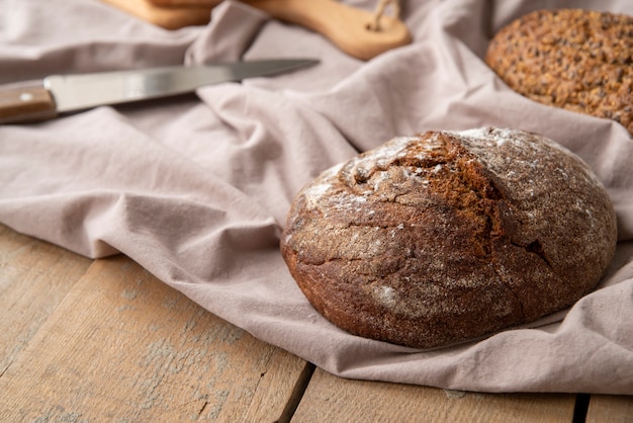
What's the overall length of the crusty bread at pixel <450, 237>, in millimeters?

That's around 210 mm.

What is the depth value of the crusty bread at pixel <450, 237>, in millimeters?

I'd say 667 mm.

